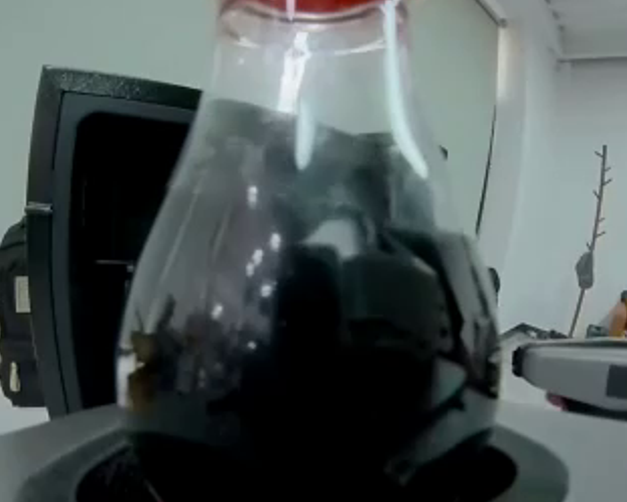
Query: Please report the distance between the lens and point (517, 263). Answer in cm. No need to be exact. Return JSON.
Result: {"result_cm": 217}
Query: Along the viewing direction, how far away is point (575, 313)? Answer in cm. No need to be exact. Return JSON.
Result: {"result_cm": 194}
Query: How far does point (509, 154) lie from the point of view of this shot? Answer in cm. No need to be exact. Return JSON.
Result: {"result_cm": 200}
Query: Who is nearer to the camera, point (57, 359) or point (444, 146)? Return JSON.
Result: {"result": "point (57, 359)"}
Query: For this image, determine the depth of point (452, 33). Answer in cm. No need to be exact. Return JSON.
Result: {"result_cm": 158}
